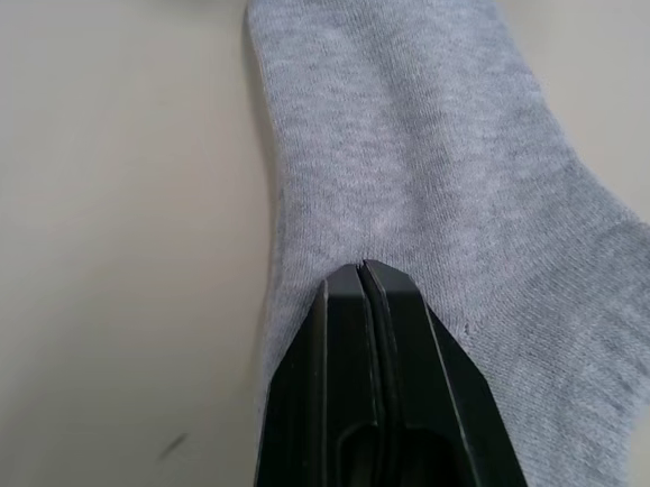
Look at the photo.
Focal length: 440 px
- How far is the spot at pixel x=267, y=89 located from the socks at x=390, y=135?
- 3.6 centimeters
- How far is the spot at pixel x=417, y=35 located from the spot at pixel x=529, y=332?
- 8.3 centimeters
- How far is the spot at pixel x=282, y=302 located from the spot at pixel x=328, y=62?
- 6.9 centimeters
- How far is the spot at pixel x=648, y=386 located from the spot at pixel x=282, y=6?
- 13.2 centimeters
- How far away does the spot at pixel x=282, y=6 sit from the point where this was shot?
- 12.9 centimeters
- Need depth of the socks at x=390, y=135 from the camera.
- 11.1 centimeters
